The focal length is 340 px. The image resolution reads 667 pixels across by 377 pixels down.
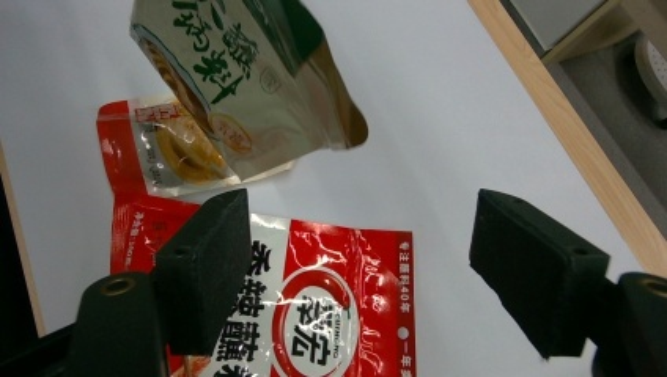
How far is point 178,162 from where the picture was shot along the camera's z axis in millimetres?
253

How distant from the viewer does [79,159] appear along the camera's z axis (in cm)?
25.2

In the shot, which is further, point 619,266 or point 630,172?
point 630,172

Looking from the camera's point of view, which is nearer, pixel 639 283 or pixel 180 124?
pixel 639 283

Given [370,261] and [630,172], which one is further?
[630,172]

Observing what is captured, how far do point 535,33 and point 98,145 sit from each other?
5.200 ft

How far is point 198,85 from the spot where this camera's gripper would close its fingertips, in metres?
0.11

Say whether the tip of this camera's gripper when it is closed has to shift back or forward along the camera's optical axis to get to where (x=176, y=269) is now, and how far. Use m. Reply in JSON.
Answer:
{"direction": "back", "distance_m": 0.049}

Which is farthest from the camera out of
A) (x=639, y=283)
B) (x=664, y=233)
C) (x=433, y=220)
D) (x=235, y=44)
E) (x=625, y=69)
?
(x=625, y=69)

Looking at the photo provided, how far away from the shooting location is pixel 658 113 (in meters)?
1.47

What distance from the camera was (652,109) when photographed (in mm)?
1477

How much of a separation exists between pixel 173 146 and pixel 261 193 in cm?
7.5

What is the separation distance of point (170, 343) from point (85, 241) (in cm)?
21.7

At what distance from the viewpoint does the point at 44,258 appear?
0.23m

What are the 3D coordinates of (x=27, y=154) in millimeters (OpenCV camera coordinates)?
(-220, -25, 244)

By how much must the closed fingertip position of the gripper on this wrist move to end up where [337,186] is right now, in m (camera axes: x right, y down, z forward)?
(-0.004, -0.011, 0.185)

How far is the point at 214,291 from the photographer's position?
0.236ft

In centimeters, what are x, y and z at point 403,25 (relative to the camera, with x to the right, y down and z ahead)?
(8.2, -18.9, 39.2)

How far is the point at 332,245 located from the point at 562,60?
164.2cm

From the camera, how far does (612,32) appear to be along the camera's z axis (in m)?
1.38

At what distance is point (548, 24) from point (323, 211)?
57.72 inches

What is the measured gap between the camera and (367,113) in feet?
1.09

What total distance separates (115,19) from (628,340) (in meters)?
0.39

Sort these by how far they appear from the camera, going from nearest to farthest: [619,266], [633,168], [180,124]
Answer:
[180,124] < [619,266] < [633,168]

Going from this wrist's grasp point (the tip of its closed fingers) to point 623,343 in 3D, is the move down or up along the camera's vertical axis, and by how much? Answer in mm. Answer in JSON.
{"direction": "down", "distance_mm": 18}

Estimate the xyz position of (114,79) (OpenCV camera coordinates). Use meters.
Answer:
(-0.181, -0.091, 0.281)

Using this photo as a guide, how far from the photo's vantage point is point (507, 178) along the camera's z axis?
34.9cm
